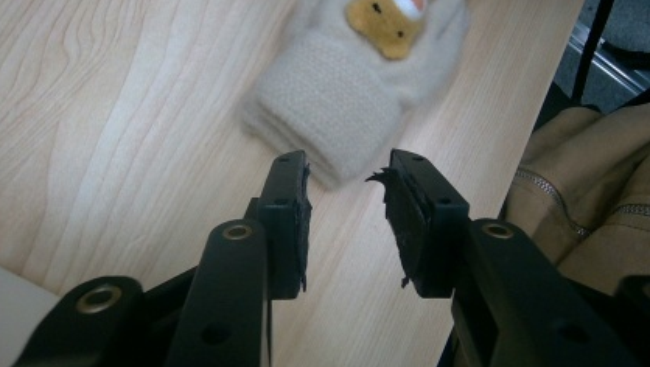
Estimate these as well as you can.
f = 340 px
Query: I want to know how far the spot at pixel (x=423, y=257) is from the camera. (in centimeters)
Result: Around 8 centimeters
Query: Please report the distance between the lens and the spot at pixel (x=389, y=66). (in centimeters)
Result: Around 18 centimeters
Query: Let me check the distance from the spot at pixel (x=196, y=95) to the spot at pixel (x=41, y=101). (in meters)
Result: Around 0.08 meters
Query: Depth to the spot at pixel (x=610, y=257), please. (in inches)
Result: Around 9 inches
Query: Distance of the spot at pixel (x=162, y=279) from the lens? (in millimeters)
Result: Around 183 millimeters
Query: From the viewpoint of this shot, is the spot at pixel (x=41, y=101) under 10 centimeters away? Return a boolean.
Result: False
